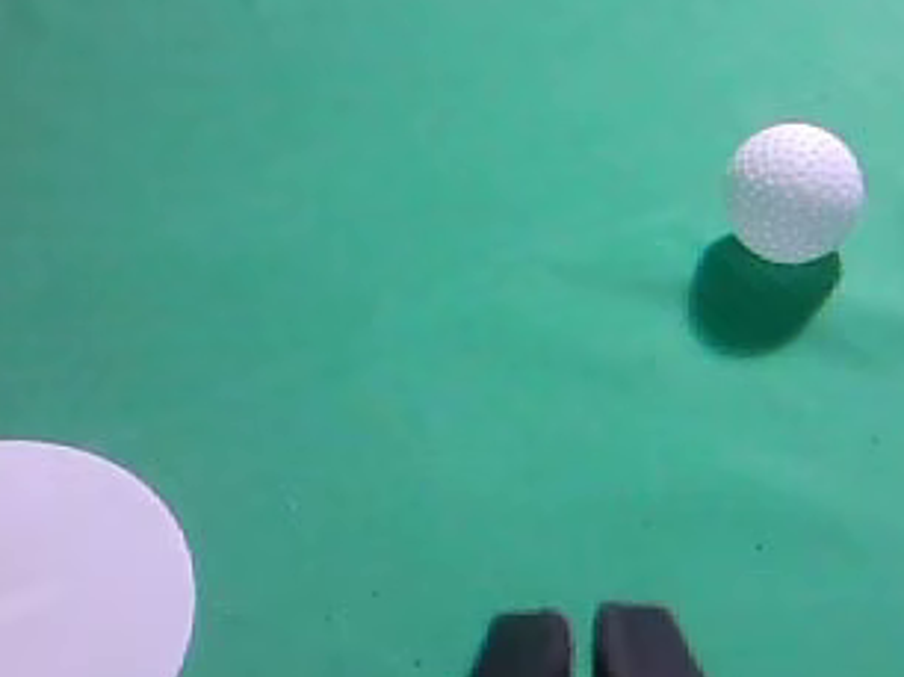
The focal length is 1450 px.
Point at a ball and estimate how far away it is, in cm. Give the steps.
Position in the image: (793, 181)
Edge pixels: (728, 193), (864, 193)
Apparent size = 864 - 728 = 136 px
Real size ≈ 3.8 cm
Distance = focal length * real size / apparent size = 1450 * 3.8 / 136 = 40.5 cm
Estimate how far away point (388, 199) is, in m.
0.471
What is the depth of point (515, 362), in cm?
42.1
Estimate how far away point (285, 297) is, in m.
0.449
